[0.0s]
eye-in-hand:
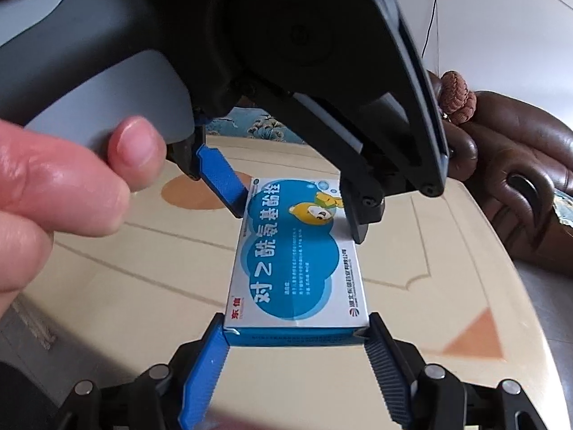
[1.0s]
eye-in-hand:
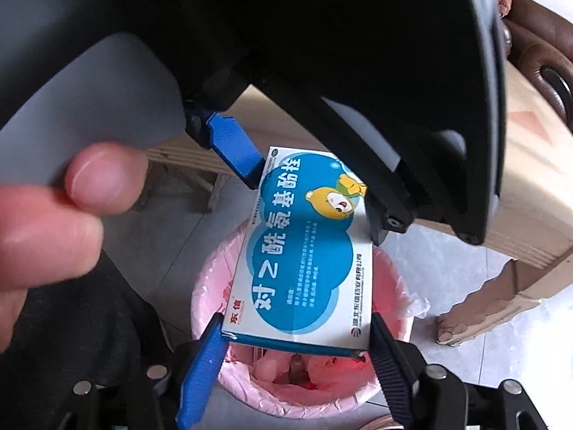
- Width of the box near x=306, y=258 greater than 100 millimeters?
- no
